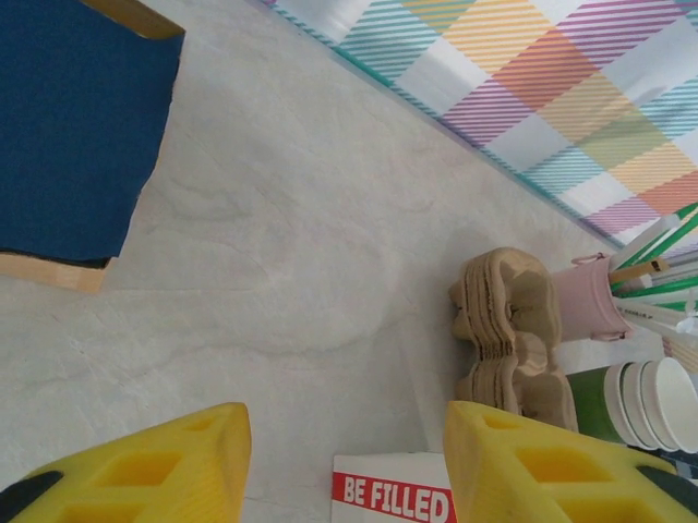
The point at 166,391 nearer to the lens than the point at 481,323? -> yes
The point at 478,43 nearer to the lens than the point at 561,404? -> no
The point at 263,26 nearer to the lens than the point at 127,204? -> no
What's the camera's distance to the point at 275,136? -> 0.420 meters
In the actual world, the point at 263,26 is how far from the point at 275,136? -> 0.135 meters
